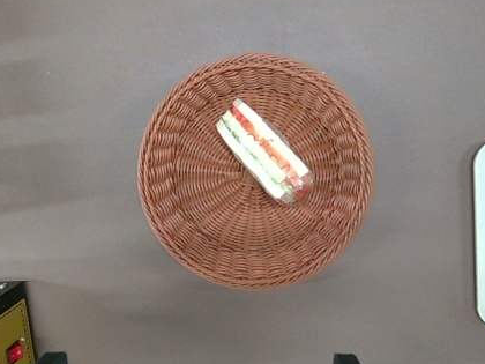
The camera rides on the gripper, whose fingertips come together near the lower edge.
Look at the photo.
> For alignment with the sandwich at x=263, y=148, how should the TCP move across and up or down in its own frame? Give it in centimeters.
In the gripper's own frame, pointing the fingers straight at the sandwich at x=263, y=148 calls for a shift of 4.4 centimeters to the right and 7.0 centimeters up.
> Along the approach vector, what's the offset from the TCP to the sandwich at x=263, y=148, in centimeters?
Approximately 36.2 centimeters.
